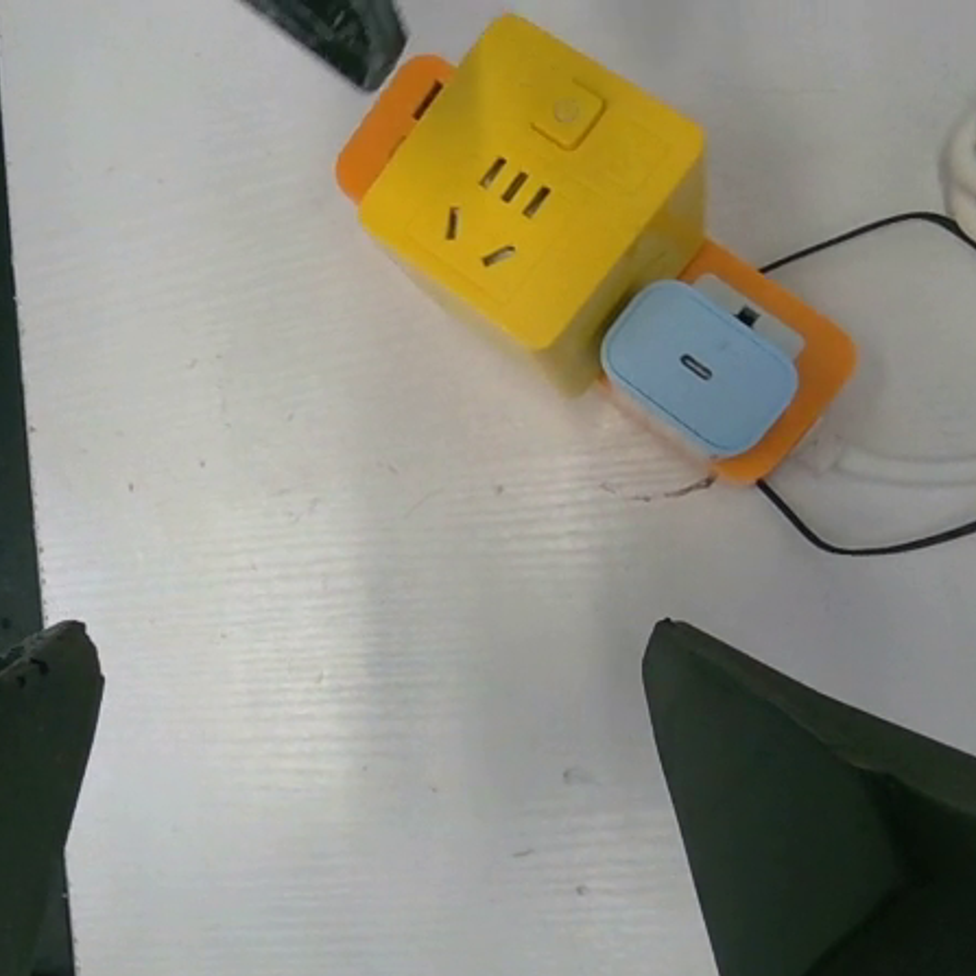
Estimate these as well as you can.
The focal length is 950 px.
Straight-line range from the fingertips to the power button: 129 mm.
